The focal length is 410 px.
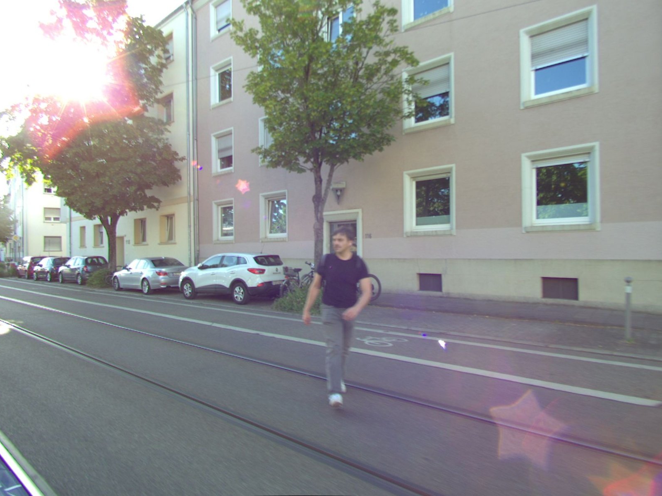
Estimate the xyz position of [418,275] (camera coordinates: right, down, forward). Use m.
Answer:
(2.63, 0.81, 12.71)

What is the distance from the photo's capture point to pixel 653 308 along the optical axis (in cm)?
929

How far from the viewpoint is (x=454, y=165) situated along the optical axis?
1205 centimetres

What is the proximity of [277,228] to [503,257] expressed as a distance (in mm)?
9204

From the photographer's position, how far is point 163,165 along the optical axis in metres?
22.5

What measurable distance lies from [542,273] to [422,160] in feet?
14.8

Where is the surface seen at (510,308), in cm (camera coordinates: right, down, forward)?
(453, 149, 1074)

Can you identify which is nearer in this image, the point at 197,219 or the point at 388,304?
the point at 388,304

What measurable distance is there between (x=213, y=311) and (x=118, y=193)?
8546mm

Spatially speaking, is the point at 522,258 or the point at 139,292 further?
the point at 139,292

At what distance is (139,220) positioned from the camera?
77.9 ft

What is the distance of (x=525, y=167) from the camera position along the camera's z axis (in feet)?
35.7

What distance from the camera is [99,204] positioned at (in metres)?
17.0

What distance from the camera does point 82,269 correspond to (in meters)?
21.0

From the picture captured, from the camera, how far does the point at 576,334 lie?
7979 millimetres

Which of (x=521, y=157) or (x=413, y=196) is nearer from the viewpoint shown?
(x=521, y=157)

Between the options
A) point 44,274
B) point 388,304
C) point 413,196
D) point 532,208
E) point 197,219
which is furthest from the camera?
point 44,274

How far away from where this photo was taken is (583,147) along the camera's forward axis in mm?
10105

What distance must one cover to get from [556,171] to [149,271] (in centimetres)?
1412

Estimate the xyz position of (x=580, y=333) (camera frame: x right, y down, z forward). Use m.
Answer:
(4.65, 1.55, 8.02)

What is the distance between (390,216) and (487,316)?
4.74m

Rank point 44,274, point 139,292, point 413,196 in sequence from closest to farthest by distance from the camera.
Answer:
point 413,196 → point 139,292 → point 44,274

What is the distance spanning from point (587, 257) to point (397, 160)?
5.80m
